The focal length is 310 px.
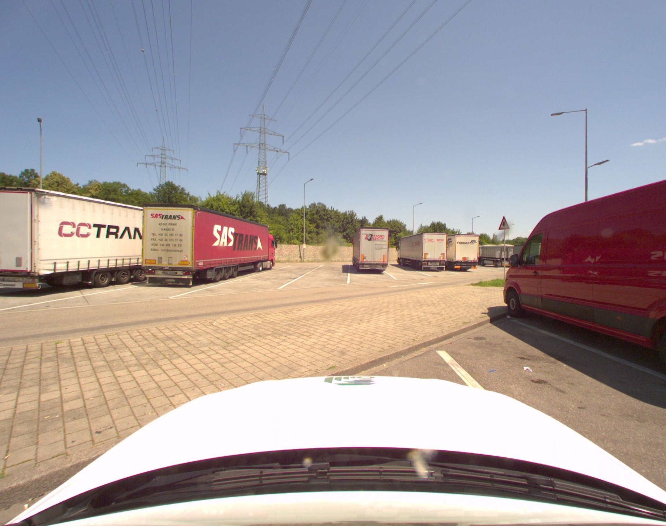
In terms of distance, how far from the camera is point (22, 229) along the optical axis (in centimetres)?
1184

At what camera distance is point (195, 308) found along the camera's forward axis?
9.56m

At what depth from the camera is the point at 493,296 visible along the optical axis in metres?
11.0

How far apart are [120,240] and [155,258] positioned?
2.27 meters

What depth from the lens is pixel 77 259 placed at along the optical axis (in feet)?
44.9

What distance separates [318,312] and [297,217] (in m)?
46.3

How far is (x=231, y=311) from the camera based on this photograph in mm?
9018

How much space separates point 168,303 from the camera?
1079 centimetres

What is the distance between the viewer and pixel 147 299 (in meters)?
12.1

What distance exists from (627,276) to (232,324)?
267 inches

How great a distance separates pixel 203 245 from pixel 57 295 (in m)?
5.77

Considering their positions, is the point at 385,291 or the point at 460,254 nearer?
the point at 385,291

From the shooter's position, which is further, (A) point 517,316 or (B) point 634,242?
(A) point 517,316

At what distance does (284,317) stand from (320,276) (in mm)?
16294

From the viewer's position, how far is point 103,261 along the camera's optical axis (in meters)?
15.1

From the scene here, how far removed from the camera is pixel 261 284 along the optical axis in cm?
1747

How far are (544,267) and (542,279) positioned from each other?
0.88 feet

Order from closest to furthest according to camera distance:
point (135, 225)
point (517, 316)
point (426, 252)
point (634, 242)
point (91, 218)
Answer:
1. point (634, 242)
2. point (517, 316)
3. point (91, 218)
4. point (135, 225)
5. point (426, 252)

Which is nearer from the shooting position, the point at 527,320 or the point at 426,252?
the point at 527,320

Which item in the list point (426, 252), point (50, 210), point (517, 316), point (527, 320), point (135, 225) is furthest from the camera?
point (426, 252)

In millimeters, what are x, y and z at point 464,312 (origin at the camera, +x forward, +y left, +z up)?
(8005, -3437, -1274)

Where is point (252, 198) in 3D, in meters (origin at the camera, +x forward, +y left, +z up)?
(48.11, 12.34, 9.89)

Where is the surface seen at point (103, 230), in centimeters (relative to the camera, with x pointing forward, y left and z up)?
(1497, 1071, 148)
